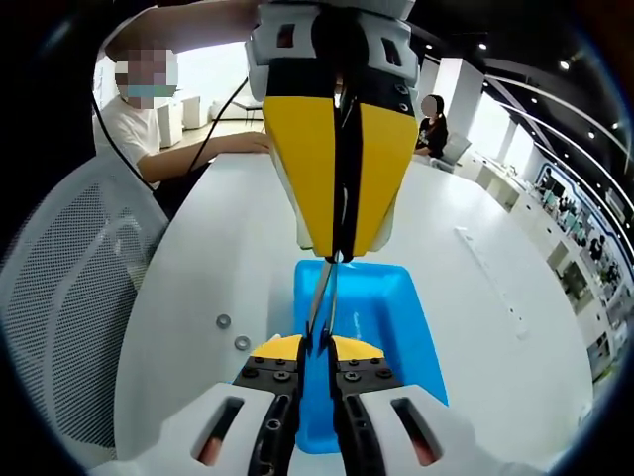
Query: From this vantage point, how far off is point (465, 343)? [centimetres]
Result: 20.6
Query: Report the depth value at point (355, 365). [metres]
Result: 0.076
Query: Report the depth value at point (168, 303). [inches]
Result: 7.2
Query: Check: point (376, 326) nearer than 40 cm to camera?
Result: yes
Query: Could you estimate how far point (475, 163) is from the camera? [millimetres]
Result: 2210
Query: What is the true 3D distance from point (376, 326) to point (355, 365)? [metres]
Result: 0.151
